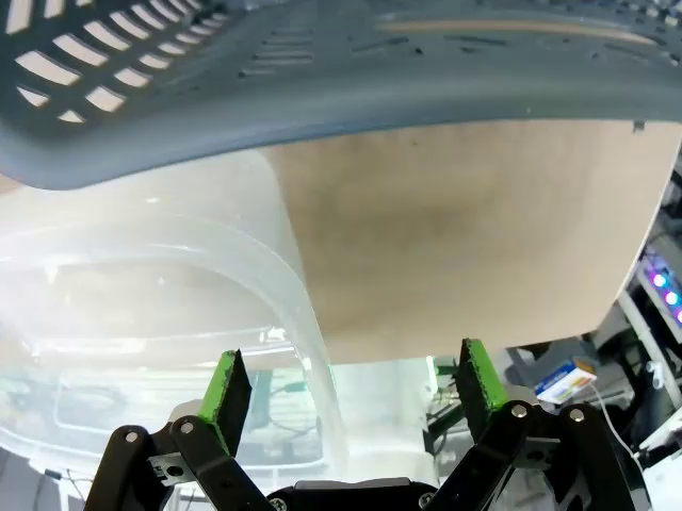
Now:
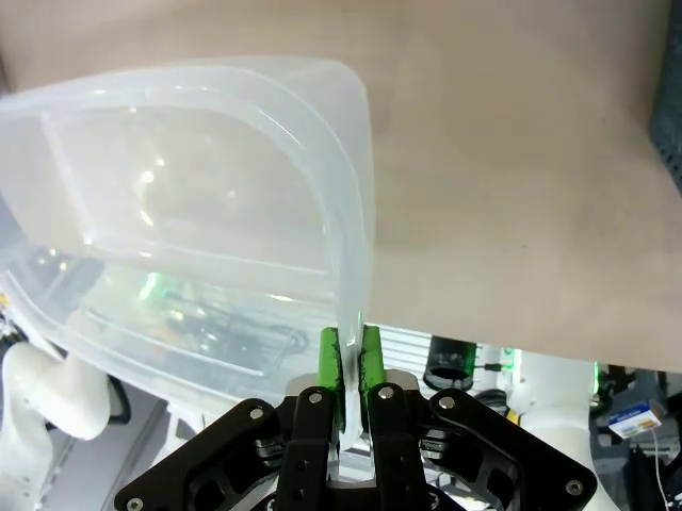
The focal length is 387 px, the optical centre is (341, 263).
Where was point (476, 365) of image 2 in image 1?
[274, 391]
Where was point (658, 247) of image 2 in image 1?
[329, 153]
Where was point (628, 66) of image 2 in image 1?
out of view
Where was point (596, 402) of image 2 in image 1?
[446, 404]
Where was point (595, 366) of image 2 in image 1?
[425, 359]
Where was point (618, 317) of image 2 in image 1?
[349, 294]
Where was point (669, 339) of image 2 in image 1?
[480, 303]
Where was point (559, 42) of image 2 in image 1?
out of view
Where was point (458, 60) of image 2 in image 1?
out of view
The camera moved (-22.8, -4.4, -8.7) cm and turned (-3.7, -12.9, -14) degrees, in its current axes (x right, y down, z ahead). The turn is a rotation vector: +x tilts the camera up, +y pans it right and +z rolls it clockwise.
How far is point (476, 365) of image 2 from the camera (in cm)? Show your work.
Same point in image 1: (274, 391)
Lens distortion: too large to triangulate
Estimated depth: about 58.0 cm
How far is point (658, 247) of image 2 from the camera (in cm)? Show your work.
Same point in image 1: (329, 153)
Lens distortion: too large to triangulate
Estimated depth: about 25.5 cm
